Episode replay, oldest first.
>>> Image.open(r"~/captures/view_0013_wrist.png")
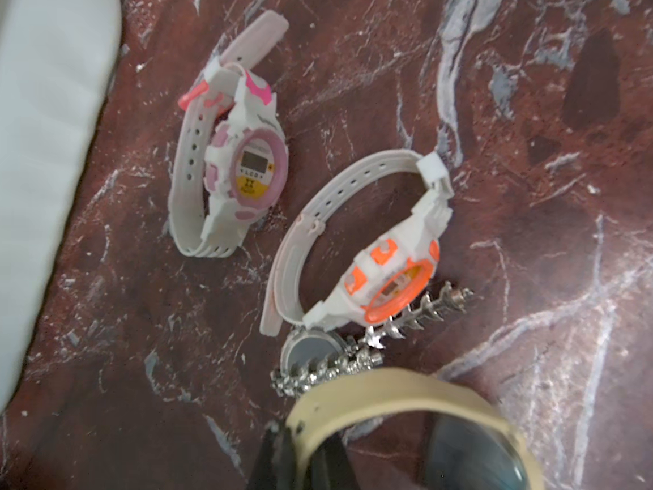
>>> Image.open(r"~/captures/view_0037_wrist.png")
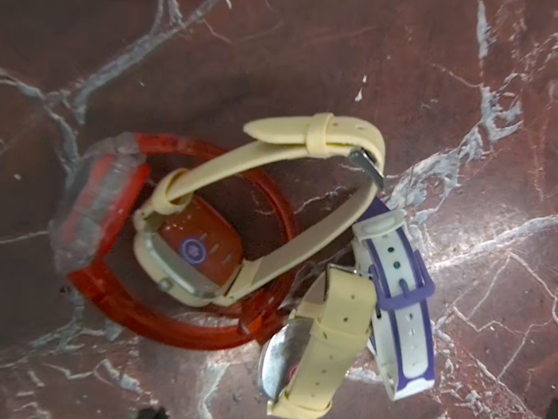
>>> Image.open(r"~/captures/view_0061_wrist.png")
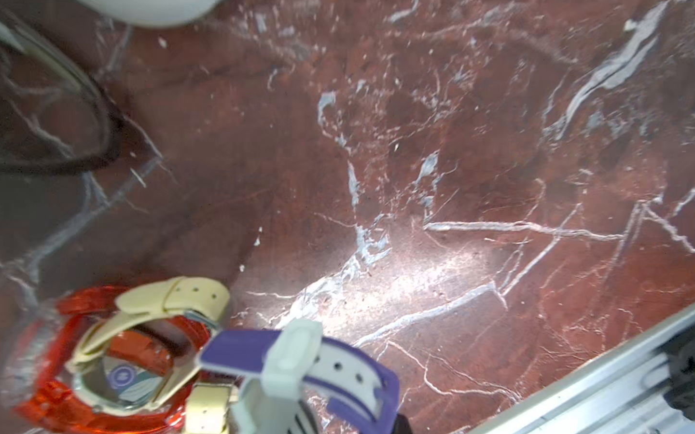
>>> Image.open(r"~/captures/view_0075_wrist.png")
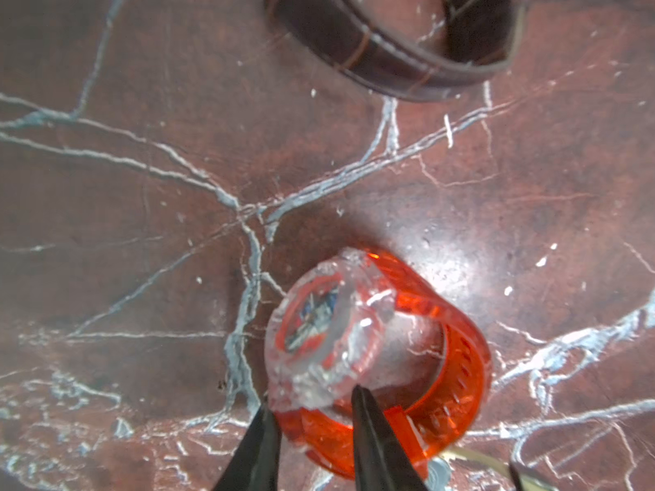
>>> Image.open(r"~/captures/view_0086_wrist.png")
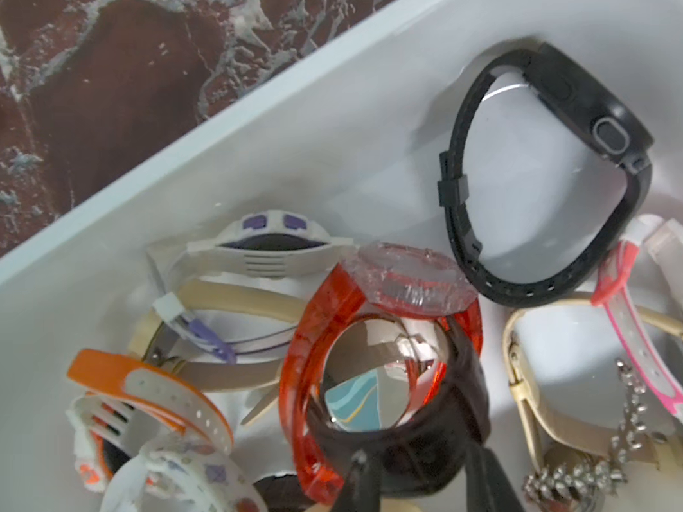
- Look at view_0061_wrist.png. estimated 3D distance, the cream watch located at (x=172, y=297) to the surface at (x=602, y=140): 9.8 inches
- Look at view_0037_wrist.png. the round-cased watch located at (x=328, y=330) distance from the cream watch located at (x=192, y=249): 2.1 inches
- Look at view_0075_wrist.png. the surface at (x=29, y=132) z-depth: 2.9 inches
